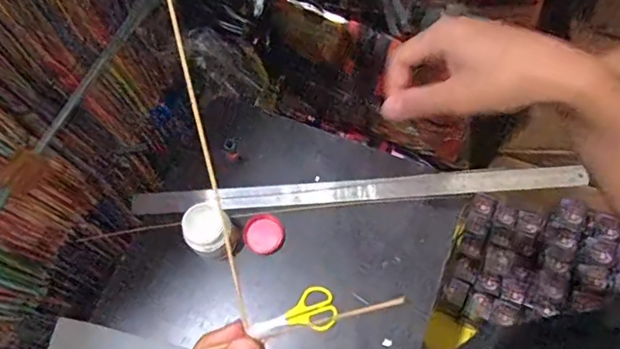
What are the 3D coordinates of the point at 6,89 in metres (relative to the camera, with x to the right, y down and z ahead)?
(-0.318, -0.089, 0.521)

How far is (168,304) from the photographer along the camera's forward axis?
0.654 meters

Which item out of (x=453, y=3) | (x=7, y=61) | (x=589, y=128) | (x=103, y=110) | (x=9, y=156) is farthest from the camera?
(x=103, y=110)

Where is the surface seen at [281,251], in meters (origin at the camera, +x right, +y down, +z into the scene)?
(-0.038, 0.101, 0.656)

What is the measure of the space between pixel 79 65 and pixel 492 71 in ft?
1.606

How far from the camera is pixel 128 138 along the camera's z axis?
0.745 meters

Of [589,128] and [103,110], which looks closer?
[589,128]

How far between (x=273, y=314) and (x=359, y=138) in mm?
559

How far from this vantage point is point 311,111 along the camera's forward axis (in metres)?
1.106

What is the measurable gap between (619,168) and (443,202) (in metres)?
0.334

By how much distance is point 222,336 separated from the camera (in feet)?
0.919

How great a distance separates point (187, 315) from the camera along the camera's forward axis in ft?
2.101

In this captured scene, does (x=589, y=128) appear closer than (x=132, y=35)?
Yes

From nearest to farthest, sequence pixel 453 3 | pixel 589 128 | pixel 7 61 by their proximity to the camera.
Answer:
pixel 589 128 → pixel 7 61 → pixel 453 3

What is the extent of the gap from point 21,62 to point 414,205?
19.72 inches

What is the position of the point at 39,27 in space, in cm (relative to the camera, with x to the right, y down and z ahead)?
(-28.6, -15.5, 52.5)

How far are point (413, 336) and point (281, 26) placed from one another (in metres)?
0.528

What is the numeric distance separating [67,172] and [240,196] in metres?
0.227

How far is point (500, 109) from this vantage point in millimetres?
352

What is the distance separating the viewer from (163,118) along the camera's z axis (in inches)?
31.66

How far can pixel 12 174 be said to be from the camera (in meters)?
0.570

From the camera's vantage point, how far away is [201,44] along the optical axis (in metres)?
0.816

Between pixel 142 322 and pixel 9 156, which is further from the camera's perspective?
pixel 142 322
